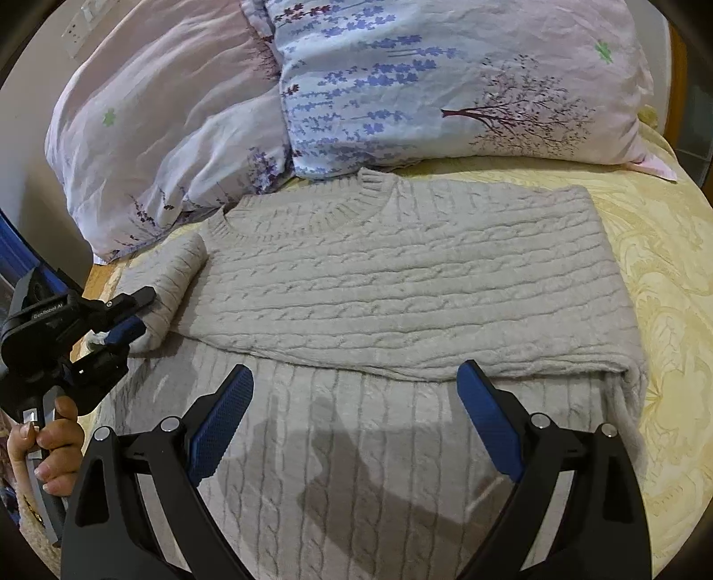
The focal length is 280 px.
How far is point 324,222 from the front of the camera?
0.736 feet

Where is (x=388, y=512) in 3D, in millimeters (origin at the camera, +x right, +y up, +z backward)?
(15, -104, -97)

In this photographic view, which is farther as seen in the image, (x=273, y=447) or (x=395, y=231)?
(x=395, y=231)

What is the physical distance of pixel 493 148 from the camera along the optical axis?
0.198m

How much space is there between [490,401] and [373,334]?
0.265 feet

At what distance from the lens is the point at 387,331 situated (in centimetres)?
15.0

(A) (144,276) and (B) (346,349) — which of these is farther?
(A) (144,276)

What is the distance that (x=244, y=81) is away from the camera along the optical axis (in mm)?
207

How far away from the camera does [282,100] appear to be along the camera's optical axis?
22.7cm

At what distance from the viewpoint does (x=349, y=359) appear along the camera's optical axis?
0.147m

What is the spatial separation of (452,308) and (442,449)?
74 millimetres

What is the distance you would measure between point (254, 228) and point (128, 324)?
5.95 inches

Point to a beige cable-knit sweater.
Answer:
(401, 286)

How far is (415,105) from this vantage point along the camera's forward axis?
18.0 centimetres

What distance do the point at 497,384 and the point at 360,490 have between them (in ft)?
0.278

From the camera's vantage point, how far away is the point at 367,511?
0.100m

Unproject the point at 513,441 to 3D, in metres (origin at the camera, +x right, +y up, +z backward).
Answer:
(0.046, -0.045, -0.063)

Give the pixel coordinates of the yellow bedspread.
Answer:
(660,277)

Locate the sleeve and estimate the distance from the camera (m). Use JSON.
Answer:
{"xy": [170, 286], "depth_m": 0.198}

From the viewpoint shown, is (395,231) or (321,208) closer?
(395,231)
